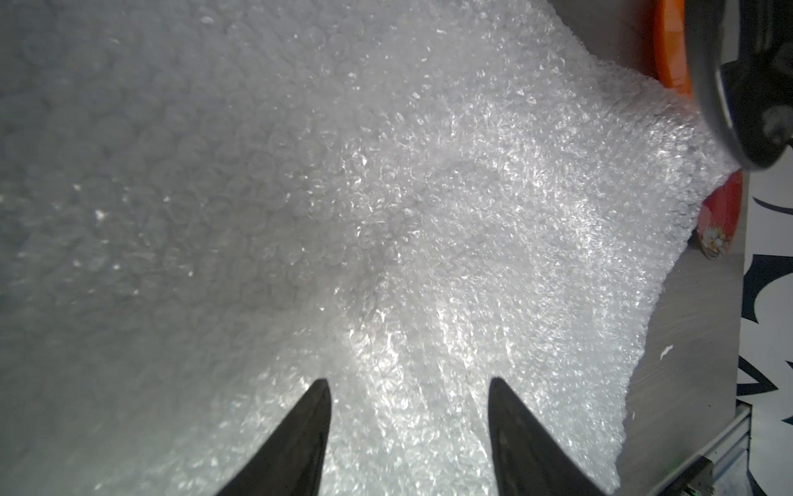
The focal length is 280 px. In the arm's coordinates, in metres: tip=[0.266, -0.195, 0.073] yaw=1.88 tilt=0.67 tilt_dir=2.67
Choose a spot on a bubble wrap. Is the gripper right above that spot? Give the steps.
Bubble wrap: pixel (378, 195)
Where the gripper would land: (347, 345)
Offset right in the picture ≈ 0.015 m
Offset up in the picture ≈ 0.072 m
Picture right, in the arm's axes = (cos(yaw), sin(yaw)) = (cos(1.88), sin(1.88)) = (-0.304, 0.953)
Picture up, in the arm's axes = (-sin(yaw), cos(yaw)) = (-0.953, -0.304)
Move = offset right * picture right + offset up * picture up = 0.015 * (-0.304, 0.953) + 0.072 * (-0.953, -0.304) = (-0.073, -0.008) m
New position = tip + move = (0.266, -0.195) + (-0.073, -0.008) = (0.193, -0.203) m
Distance to move = sqrt((-0.073)^2 + (-0.008)^2) = 0.073 m
Lined up (within 0.02 m)? 0.073 >= 0.02, so no
